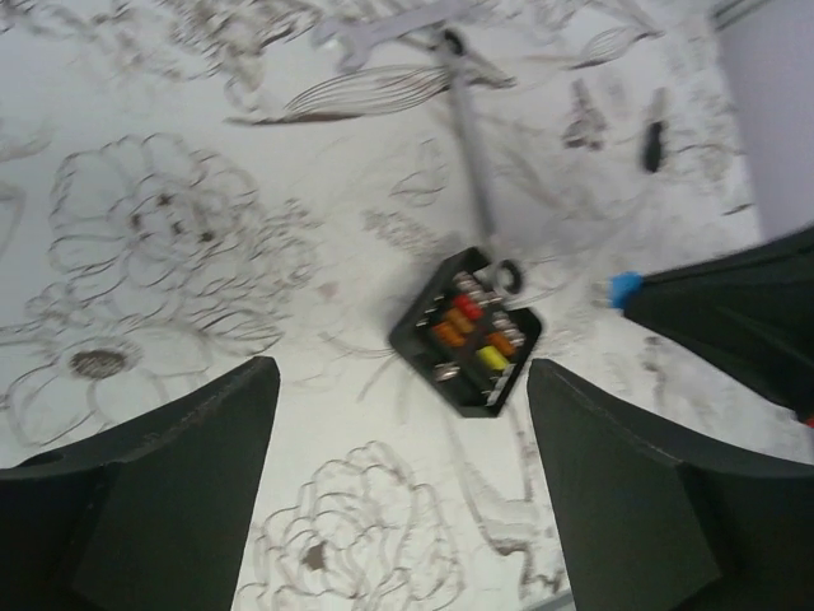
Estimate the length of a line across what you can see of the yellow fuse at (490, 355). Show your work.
Physical span ≈ 2.1 cm
Edge pixels: (482, 347), (503, 369)
Span in the image = sqrt((503 - 482)^2 + (369 - 347)^2) = 30 px
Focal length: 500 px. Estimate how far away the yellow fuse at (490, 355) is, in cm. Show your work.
Distance = focal length * physical span / span in the image = 500 * 2.1 / 30 = 35.0 cm
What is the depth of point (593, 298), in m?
0.454
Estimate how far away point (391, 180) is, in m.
0.358
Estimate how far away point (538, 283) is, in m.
0.419
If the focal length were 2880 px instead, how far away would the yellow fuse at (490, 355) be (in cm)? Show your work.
Distance = focal length * physical span / span in the image = 2880 * 2.1 / 30 = 201.6 cm
